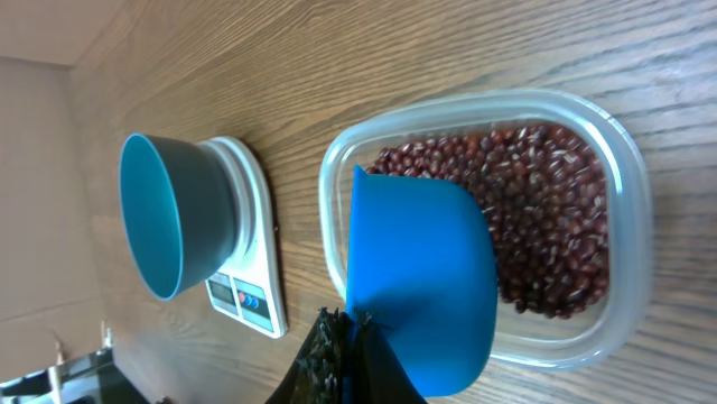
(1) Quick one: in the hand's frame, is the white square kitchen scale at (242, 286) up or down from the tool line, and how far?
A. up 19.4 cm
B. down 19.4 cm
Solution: B
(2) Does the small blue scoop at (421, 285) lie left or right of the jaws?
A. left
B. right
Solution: B
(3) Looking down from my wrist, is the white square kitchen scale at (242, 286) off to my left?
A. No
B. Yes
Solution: B
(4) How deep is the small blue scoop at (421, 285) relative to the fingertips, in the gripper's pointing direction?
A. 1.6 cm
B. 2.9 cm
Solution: A
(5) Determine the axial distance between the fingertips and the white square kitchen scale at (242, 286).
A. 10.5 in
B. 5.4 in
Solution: A
